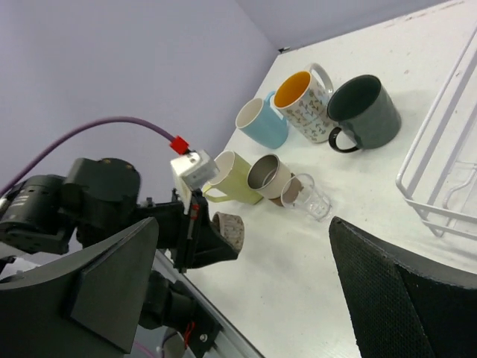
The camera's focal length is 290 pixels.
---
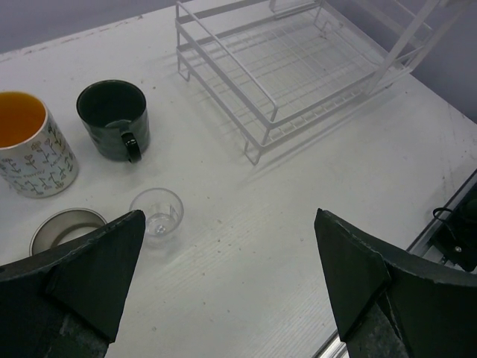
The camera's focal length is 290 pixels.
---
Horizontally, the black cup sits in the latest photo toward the left.
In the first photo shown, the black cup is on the right.
